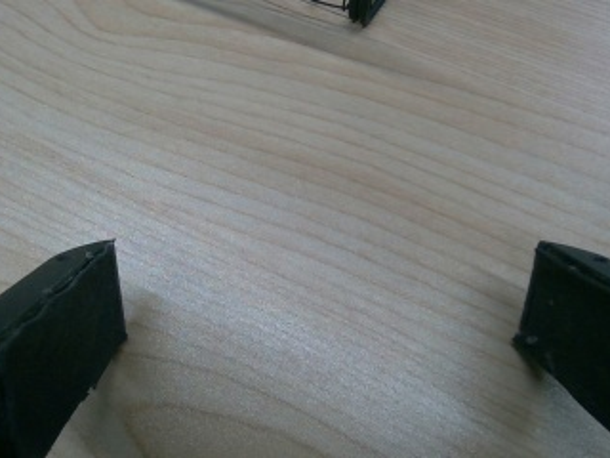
**what depth is point (x=309, y=132) at
Use centimetres. Answer in JSON.**
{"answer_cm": 11.9}

**what depth is point (x=208, y=270) at
Use centimetres. Answer in JSON.**
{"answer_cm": 9.9}

**Out of point (x=561, y=54) and point (x=227, y=243), which one is the farther away? Answer in JSON.**
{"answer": "point (x=561, y=54)"}

